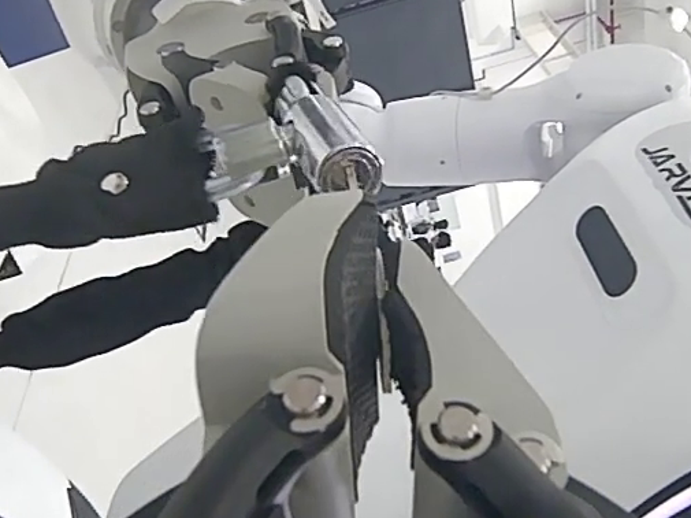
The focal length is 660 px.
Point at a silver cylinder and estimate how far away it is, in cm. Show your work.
Pixel: (330, 152)
Opposite edges: (295, 163), (350, 122)
Size in pixels = √((350 − 295)² + (163 − 122)²) = 69 px
Physical size ≈ 1.8 cm
Distance = focal length × physical size ÷ size in pixels = 660 × 1.8 ÷ 69 = 17.2 cm
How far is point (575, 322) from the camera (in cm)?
36.7
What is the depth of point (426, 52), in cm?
395.8
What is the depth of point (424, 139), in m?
0.59
